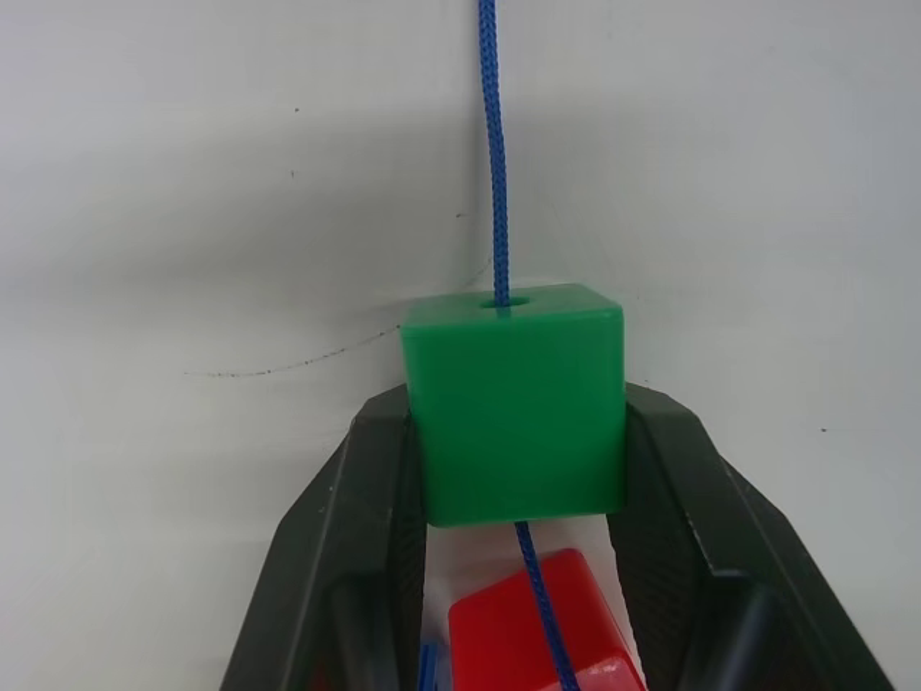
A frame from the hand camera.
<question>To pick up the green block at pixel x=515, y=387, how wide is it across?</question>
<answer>About 0.029 m.</answer>
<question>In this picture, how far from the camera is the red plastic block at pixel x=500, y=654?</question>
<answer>About 0.099 m.</answer>
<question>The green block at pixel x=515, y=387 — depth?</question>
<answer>About 0.076 m.</answer>
